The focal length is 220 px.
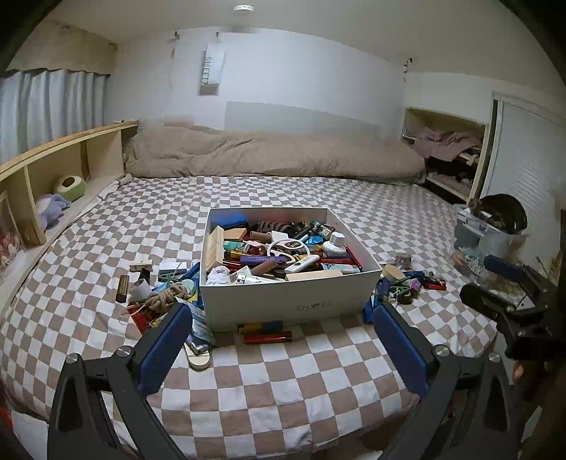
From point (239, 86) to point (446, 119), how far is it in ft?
4.93

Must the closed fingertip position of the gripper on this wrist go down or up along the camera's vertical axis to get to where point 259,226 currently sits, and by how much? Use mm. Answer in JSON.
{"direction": "up", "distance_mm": 72}

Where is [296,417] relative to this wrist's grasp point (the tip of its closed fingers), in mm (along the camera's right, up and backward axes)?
(22, -201, -93)

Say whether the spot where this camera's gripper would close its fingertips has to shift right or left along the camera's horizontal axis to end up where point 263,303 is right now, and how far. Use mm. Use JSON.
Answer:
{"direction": "left", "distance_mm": 26}

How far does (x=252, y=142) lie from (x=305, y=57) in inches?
29.55

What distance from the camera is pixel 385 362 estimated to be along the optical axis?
0.30m

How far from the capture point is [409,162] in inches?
48.40

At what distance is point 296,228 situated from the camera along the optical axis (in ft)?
1.70

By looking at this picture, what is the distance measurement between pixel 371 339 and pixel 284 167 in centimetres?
98.5

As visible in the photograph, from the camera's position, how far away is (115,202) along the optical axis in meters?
0.68

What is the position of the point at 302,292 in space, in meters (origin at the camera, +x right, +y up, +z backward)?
(0.034, -0.078, -0.332)

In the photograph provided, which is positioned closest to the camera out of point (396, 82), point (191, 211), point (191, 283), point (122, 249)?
point (191, 283)

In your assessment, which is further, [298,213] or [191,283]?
[298,213]

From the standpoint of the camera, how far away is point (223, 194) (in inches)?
33.54

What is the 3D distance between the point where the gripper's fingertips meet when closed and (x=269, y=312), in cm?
22.7

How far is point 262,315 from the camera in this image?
0.34 m

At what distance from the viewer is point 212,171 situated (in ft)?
3.44

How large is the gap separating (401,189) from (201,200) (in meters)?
1.19

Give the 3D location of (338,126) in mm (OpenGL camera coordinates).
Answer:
(420, 840, -1376)

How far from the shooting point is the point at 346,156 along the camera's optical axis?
1164mm

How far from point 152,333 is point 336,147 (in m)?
1.32

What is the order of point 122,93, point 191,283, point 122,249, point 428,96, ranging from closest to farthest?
point 191,283
point 122,249
point 122,93
point 428,96

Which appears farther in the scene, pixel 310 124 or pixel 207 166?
pixel 310 124

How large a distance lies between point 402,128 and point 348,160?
872 mm

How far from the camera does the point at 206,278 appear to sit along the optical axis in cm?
36.2

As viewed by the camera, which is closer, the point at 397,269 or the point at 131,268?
the point at 131,268

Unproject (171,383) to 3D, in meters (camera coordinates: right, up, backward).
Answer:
(-0.156, -0.202, -0.235)
